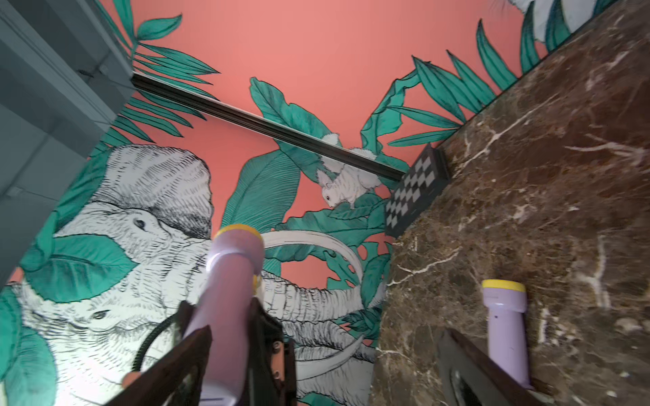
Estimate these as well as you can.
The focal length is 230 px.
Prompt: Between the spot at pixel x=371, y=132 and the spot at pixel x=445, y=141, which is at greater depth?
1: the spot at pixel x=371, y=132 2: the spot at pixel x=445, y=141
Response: 1: the spot at pixel x=371, y=132

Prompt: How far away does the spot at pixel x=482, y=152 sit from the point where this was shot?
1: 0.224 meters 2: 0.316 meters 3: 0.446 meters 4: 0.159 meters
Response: 3: 0.446 meters

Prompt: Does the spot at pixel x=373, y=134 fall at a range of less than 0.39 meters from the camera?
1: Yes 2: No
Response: 2: No

